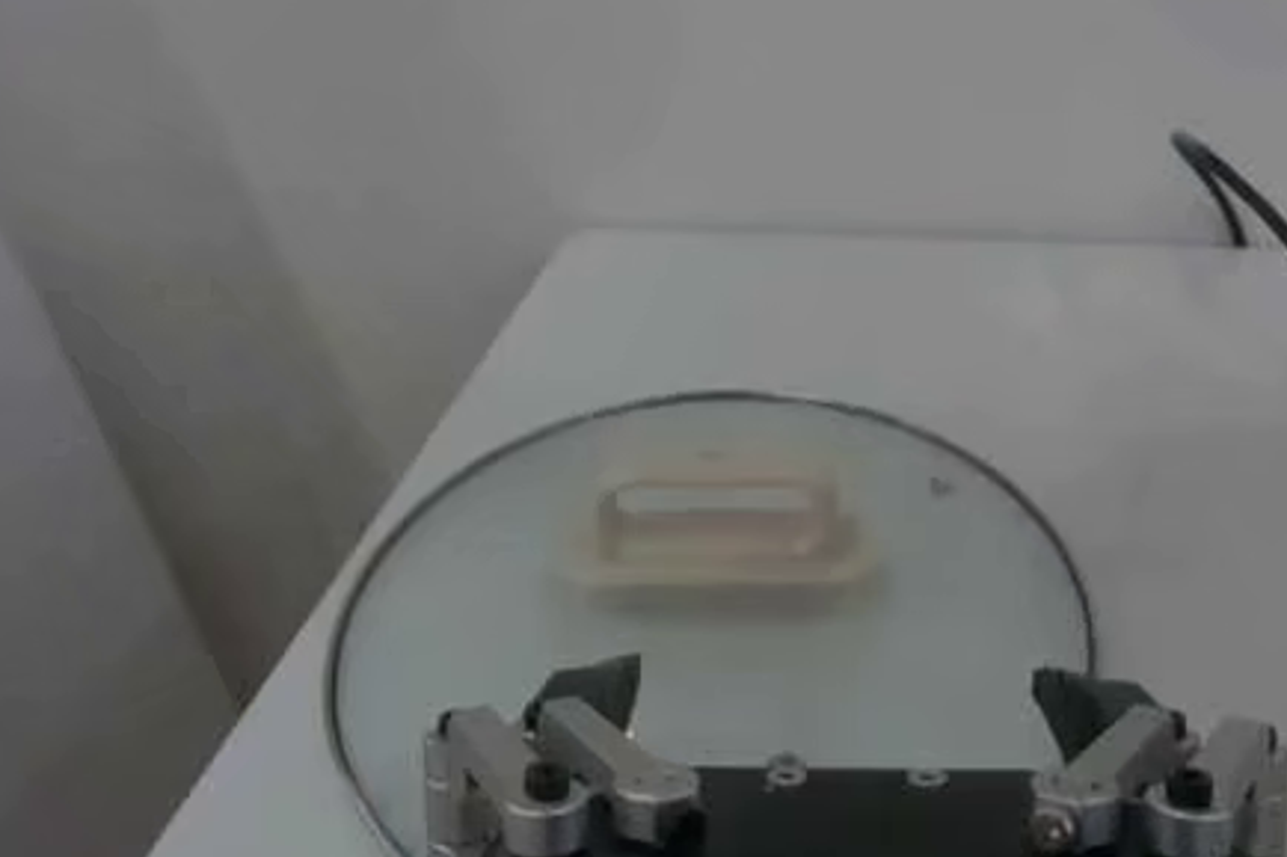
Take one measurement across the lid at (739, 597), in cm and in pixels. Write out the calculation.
True size ≈ 28.0 cm
Edge pixels: (331, 662), (1064, 547)
Apparent size = √((1064 − 331)² + (662 − 547)²) = 742 px
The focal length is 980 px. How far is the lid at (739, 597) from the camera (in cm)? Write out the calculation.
Distance = focal length × true size / apparent size = 980 × 28.0 / 742 = 37.0 cm
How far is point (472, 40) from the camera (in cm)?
59.0
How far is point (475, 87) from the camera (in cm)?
60.6
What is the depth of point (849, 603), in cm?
36.6
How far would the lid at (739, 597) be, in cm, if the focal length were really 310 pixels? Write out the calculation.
Distance = focal length × true size / apparent size = 310 × 28.0 / 742 = 11.7 cm
